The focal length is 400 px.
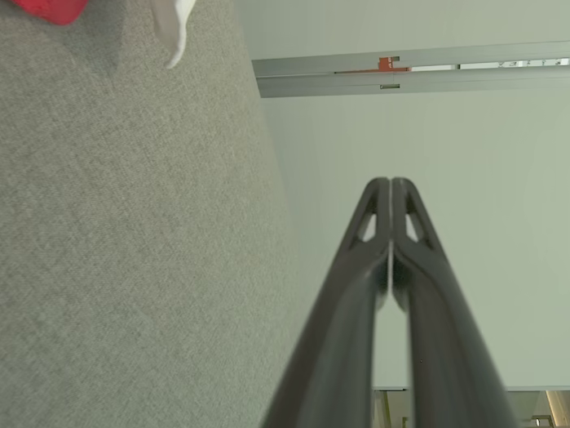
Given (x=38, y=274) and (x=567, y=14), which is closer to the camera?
(x=38, y=274)

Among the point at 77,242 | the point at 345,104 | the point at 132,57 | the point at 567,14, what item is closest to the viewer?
the point at 77,242

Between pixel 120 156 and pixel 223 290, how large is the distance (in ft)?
0.450

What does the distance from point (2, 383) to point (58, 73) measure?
0.121 metres

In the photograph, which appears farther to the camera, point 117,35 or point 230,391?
point 230,391

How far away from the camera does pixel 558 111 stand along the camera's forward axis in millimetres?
603

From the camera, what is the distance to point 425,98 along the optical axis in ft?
2.155

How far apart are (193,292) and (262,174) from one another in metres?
0.149

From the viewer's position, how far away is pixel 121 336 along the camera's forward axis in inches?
8.86

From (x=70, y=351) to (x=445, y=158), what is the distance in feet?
2.203

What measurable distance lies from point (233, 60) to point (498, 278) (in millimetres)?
801

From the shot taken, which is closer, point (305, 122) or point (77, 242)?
point (77, 242)

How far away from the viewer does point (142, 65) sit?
0.756 feet

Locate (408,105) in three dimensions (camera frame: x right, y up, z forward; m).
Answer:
(0.219, 0.193, 0.673)

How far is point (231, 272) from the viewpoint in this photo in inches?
13.07

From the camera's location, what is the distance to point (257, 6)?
25.18 inches

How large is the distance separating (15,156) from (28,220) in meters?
0.025

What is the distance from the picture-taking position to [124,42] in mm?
217

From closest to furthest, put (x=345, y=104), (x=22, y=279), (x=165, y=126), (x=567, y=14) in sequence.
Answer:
(x=22, y=279) → (x=165, y=126) → (x=567, y=14) → (x=345, y=104)

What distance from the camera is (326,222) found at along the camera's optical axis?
88.5 centimetres

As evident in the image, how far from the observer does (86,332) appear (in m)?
0.204

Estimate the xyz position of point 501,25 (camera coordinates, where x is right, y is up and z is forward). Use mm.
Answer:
(336, 298, 547)

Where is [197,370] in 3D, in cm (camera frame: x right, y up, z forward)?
(-5.4, -10.1, 28.8)
